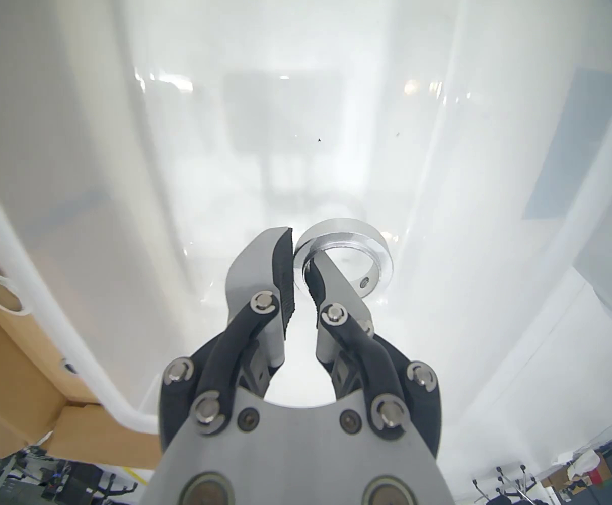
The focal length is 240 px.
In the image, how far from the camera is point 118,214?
0.510 feet

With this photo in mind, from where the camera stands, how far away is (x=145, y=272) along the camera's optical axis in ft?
0.590

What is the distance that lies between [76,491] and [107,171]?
3776mm

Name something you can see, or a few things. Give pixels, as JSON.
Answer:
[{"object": "ring", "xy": [348, 228]}]

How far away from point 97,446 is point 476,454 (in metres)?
3.546

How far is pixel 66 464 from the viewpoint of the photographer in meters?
2.082

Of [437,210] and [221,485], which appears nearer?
[221,485]

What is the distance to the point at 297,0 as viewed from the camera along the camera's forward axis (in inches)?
4.33

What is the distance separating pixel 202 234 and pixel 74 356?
0.099 meters

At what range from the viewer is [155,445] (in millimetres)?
277

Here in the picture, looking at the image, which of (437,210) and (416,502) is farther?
(437,210)

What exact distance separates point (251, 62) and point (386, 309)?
0.689 ft

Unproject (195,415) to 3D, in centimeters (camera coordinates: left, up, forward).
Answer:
(2.7, -4.0, 5.7)

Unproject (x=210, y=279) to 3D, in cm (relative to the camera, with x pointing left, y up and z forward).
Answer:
(7.8, -2.2, 19.5)

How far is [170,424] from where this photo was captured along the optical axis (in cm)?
6.0

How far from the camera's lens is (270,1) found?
0.109 m

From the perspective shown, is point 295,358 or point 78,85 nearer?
point 78,85

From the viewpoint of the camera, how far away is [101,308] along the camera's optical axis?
132 millimetres
